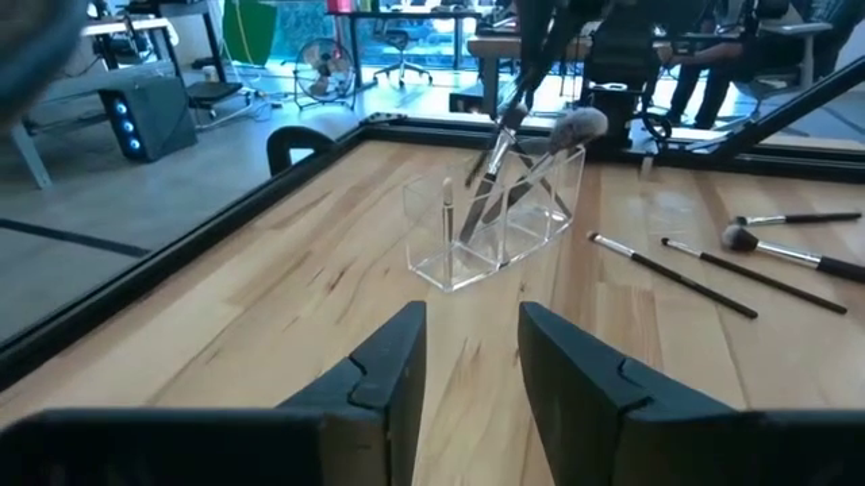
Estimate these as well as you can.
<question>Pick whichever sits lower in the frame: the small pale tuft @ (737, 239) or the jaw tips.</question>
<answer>The jaw tips are lower in the frame.</answer>
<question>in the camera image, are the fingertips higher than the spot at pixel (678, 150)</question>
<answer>No.</answer>
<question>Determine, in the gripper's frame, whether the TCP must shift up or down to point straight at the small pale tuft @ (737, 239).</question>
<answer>The gripper should go down.</answer>
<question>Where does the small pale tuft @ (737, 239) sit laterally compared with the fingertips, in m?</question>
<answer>0.27m to the right, roughly.</answer>
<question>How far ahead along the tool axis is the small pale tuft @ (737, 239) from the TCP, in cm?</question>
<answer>28cm from the fingertips.</answer>
